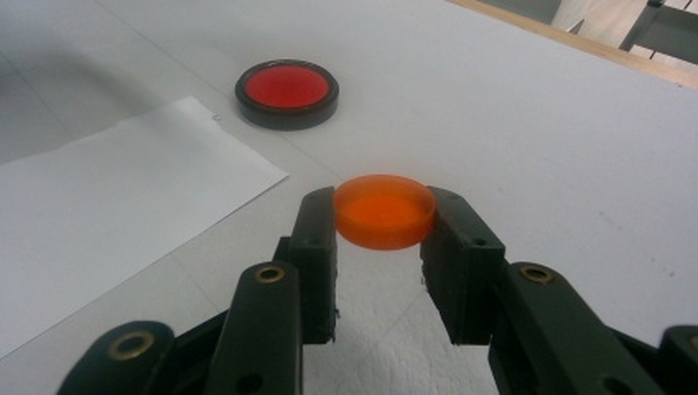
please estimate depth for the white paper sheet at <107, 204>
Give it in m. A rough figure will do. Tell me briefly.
Maybe 0.18 meters.
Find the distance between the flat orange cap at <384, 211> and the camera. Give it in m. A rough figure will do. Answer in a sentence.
Its depth is about 0.09 meters.
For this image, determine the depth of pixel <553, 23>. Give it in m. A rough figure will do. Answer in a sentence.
The camera is 1.43 meters from pixel <553, 23>.
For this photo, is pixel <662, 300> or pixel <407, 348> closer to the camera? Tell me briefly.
Pixel <407, 348>, I think.
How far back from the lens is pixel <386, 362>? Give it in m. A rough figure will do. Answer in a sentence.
It's 0.14 meters away.
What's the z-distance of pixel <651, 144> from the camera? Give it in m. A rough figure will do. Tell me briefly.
Looks like 0.24 meters.
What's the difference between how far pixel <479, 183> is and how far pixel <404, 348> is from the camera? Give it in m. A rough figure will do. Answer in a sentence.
I'd say 0.07 meters.
